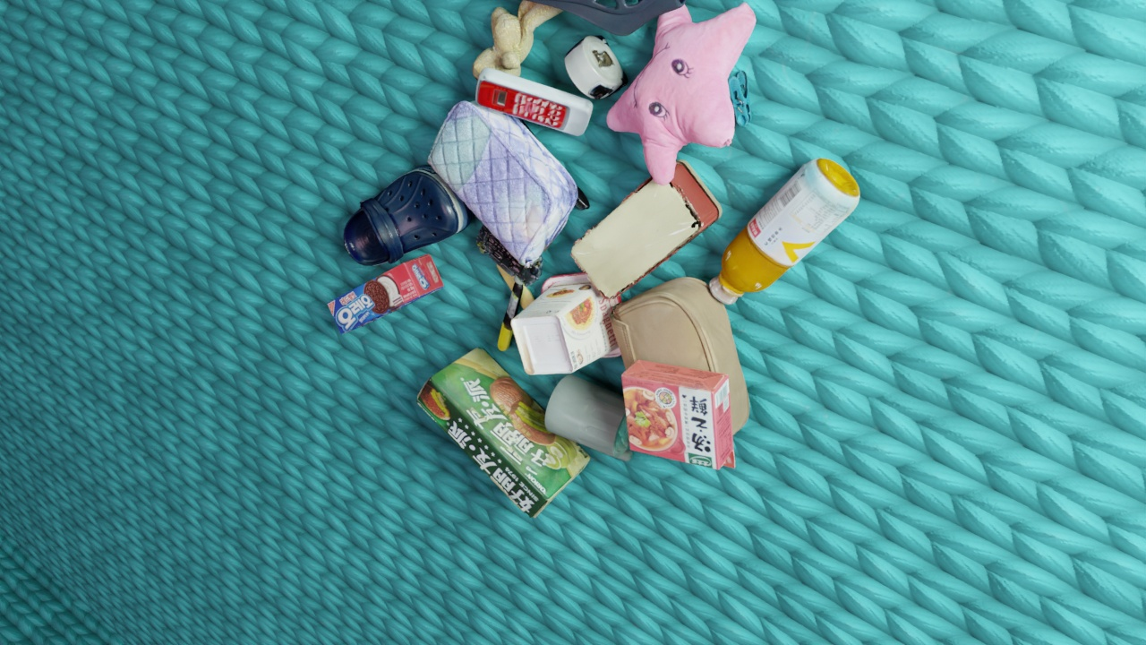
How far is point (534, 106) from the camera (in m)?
0.94
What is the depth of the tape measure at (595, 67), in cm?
91.2
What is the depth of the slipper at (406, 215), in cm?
115.0
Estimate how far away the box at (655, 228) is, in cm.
95.2
